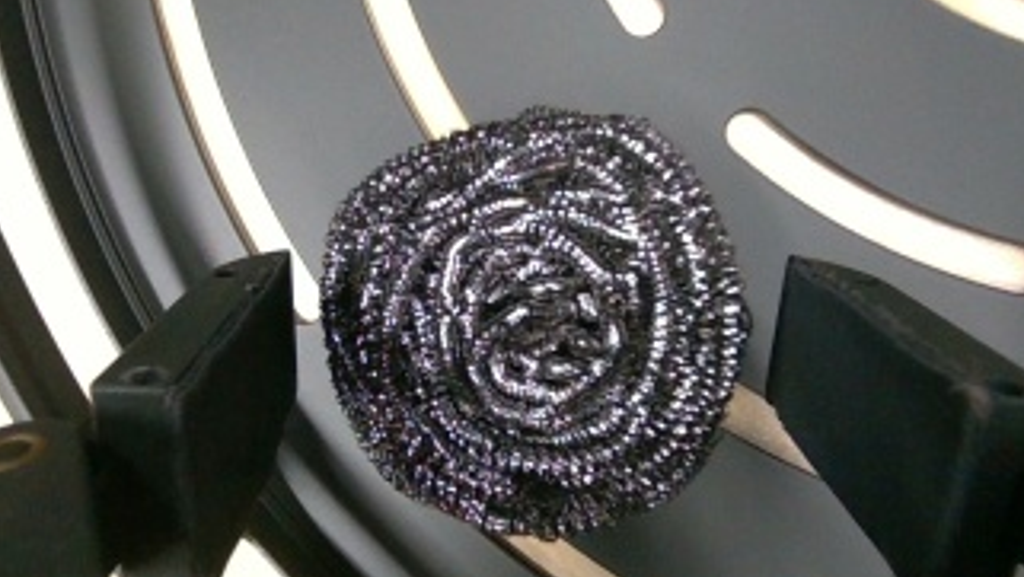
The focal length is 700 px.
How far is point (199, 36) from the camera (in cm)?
13.7
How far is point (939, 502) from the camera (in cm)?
6.4
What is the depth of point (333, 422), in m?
0.133
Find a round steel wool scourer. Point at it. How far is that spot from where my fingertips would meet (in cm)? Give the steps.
Where the fingertips would meet: at (519, 282), depth ≈ 11.2 cm
Round steel wool scourer: at (534, 314), depth ≈ 9.9 cm
Forward = object depth − fingertip depth = 9.9 − 11.2 = -1.3 cm
Right of the fingertips ≈ 0.1 cm
Down from the fingertips ≈ 0.4 cm
Total distance = √(forward² + right² + down²) = √((-1.3)² + 0.1² + 0.4²) = 1.4 cm
